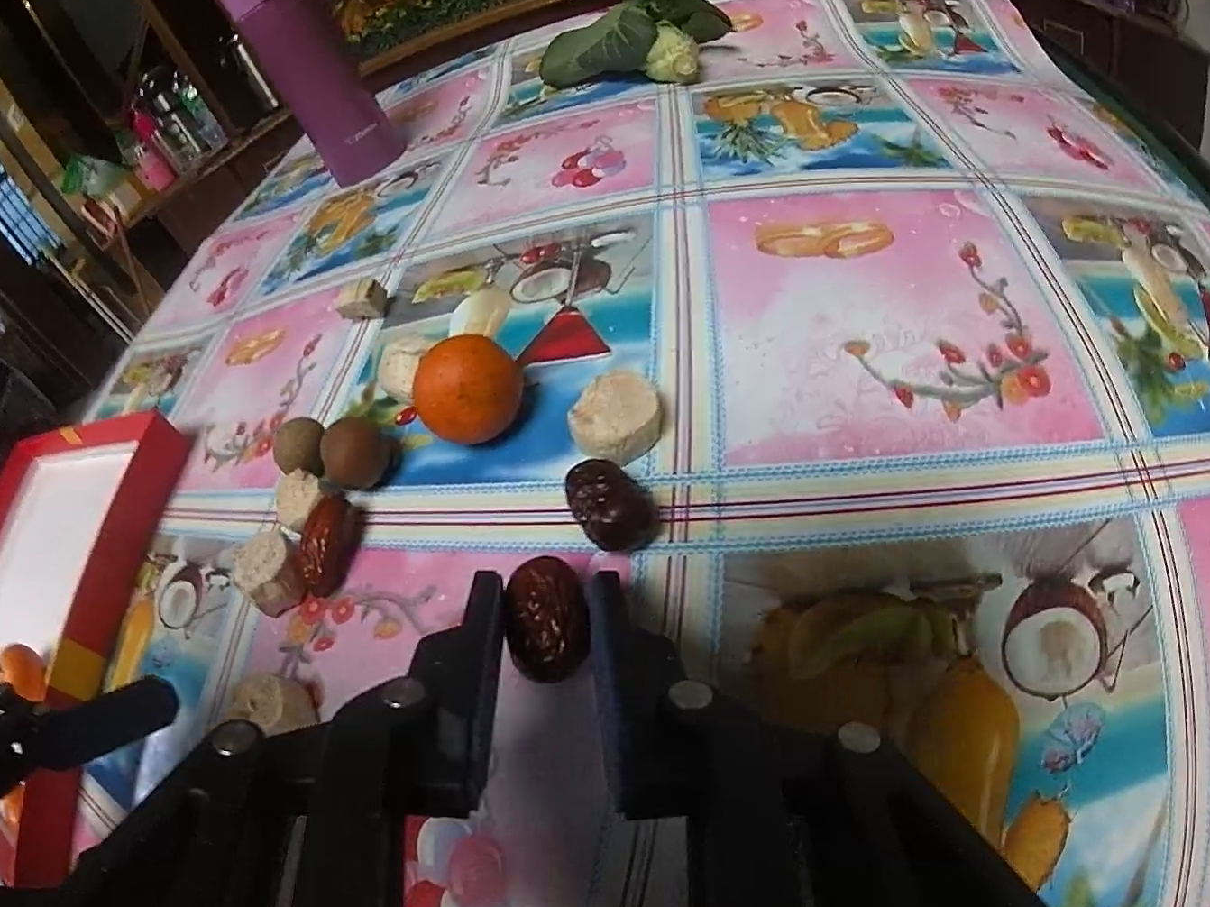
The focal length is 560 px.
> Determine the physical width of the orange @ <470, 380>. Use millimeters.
I'd say 32 mm.
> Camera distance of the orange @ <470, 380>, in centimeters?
Maybe 15.7 cm.
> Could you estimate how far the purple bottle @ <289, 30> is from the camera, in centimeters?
Looks like 28.0 cm.
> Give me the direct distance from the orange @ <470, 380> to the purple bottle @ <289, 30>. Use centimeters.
Approximately 34.6 cm.
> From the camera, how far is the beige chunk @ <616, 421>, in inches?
I'd say 5.8 in.
